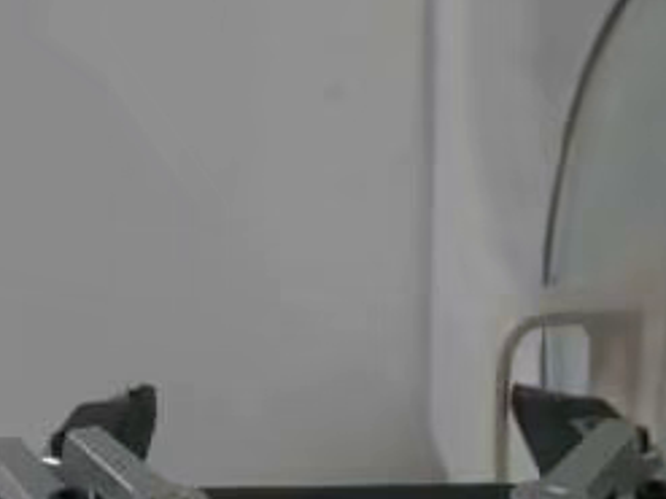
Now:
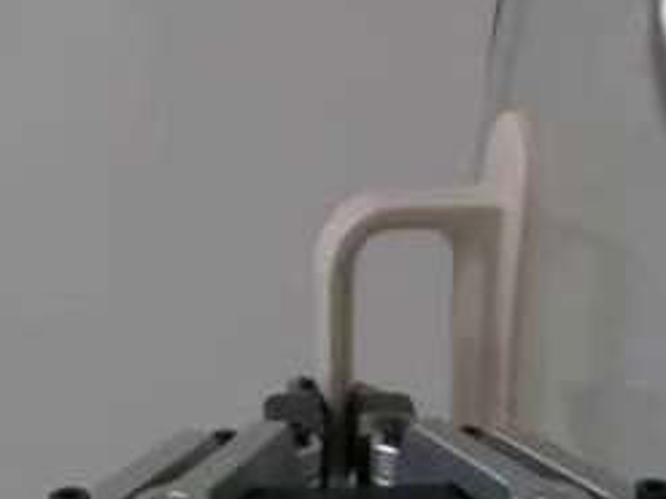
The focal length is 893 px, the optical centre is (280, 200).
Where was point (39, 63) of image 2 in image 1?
out of view
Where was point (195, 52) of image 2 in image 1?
out of view
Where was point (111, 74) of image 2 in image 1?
out of view
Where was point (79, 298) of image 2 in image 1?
out of view
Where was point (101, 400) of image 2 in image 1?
out of view
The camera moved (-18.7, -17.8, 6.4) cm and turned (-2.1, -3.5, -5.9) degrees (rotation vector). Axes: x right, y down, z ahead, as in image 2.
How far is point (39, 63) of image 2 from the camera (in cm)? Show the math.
Match in image 1: out of view, so can't triangulate
Depth ≈ 54.1 cm
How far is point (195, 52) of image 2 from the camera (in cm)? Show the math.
Match in image 1: out of view, so can't triangulate
Depth ≈ 53.8 cm
